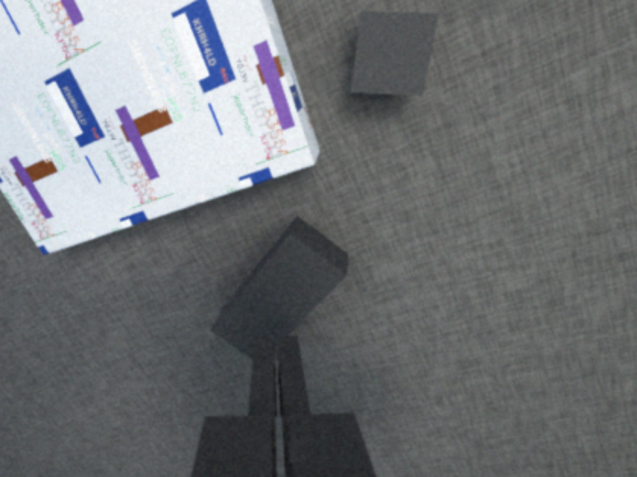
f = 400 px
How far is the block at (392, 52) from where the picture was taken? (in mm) Along the camera's viewing axis, the block at (392, 52) is 151 mm out.
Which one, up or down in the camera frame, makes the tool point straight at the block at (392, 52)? Aiming the end effector at the block at (392, 52) requires, in the camera image, a move up.
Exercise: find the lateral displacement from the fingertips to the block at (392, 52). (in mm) The left-right offset of the block at (392, 52) with respect to the end effector is 43 mm right.
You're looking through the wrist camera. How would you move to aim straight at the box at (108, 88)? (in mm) You point straight at the box at (108, 88) after moving 74 mm left and 109 mm up.
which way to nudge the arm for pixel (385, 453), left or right Relative to my fingers, pixel (385, 453) is on my right.
